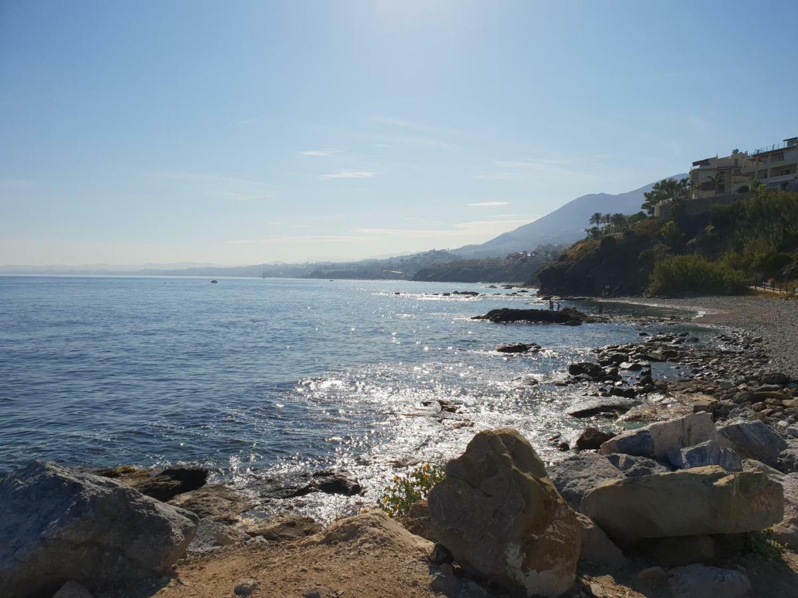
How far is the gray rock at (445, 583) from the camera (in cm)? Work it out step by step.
Edge pixels: (431, 579), (457, 587)
True size ≈ 31.3 cm
Size in the image = √((457 - 431)² + (587 - 579)²) = 27 px
Focal length ≈ 520 px
Distance from the camera = focal length · true size / size in the image = 520 · 31.3 / 27 = 602.8 cm
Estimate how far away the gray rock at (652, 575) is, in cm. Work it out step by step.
Edge pixels: (636, 576), (667, 572)
True size ≈ 38.3 cm
Size in the image = √((667 - 636)² + (576 - 572)²) = 31 px
Distance from the camera = focal length · true size / size in the image = 520 · 38.3 / 31 = 642.5 cm
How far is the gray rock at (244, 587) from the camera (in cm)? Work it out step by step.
Edge pixels: (233, 594), (257, 581)
True size ≈ 30.7 cm
Size in the image = √((257 - 233)² + (594 - 581)²) = 27 px
Distance from the camera = focal length · true size / size in the image = 520 · 30.7 / 27 = 591.3 cm
